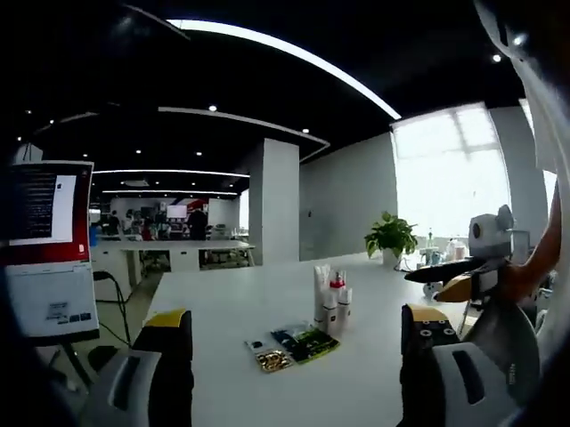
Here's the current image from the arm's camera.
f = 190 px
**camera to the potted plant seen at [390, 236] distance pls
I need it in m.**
1.10

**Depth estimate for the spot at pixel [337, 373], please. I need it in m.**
0.26

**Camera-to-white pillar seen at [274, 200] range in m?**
3.03

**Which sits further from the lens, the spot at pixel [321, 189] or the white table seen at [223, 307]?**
spot at pixel [321, 189]

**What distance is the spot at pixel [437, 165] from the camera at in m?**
1.88

